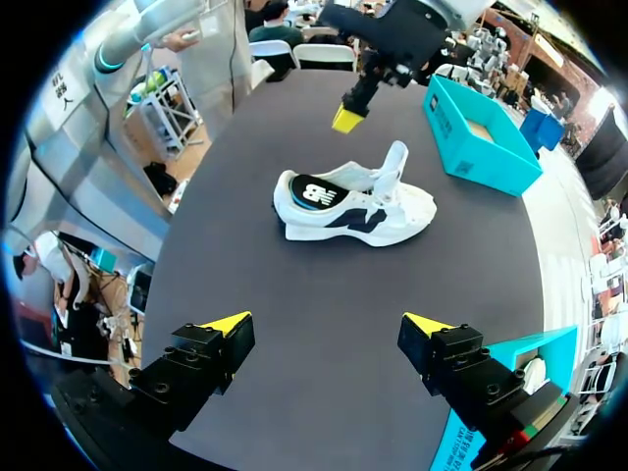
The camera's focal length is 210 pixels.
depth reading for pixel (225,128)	511 mm
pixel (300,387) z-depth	271 mm
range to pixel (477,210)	404 mm
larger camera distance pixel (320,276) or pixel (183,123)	Pixel (183,123)
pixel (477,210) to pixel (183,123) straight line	2415 mm
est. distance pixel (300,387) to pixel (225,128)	688 mm
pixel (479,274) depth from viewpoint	344 mm
